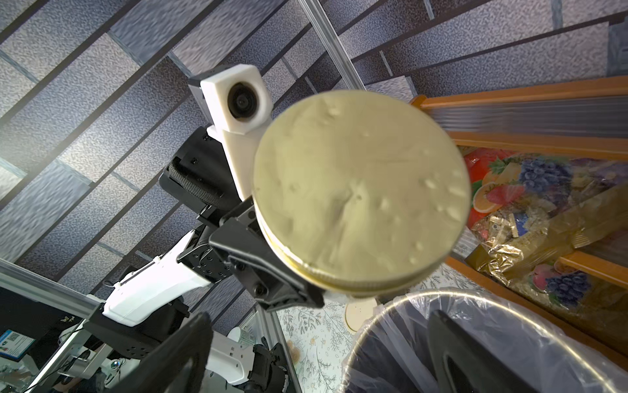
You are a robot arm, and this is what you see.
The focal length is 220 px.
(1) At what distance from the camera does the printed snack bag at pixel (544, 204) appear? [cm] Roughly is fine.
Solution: 29 centimeters.
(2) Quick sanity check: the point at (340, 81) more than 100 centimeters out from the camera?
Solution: No.
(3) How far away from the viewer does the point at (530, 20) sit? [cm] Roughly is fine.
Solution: 35 centimeters.
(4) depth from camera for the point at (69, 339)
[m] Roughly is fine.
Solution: 0.66 meters.
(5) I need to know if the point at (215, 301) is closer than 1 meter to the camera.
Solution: Yes.
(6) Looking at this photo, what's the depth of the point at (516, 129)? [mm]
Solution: 278 millimeters.
